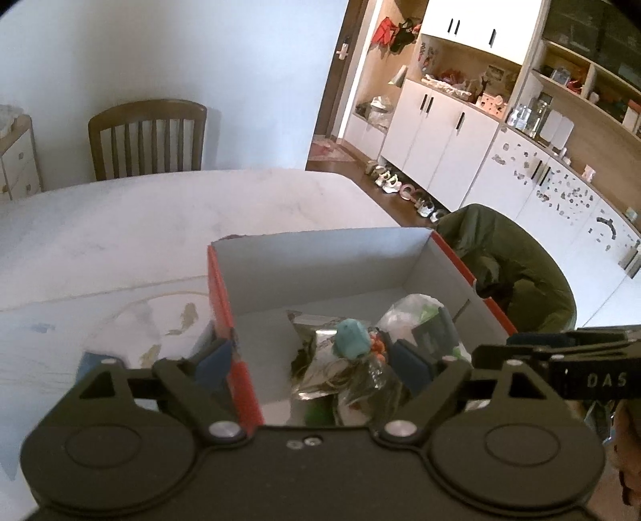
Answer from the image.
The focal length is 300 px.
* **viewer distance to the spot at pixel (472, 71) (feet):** 5.3
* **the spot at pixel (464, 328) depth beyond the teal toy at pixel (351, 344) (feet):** 0.2
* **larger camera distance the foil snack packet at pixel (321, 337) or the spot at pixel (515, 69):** spot at pixel (515, 69)
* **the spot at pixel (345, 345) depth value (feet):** 0.8
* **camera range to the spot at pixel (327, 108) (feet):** 8.7
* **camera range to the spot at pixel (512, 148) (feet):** 4.5
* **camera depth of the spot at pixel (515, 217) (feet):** 4.9
